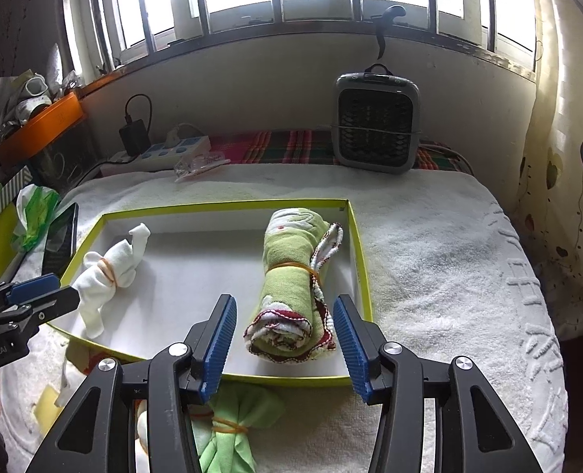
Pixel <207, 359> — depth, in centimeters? ~7.4 cm
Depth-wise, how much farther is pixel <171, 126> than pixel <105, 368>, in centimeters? ~40.9 cm
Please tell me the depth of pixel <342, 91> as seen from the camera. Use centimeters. ~26.7 cm
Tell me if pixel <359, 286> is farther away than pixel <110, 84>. no
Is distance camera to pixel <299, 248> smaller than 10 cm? no
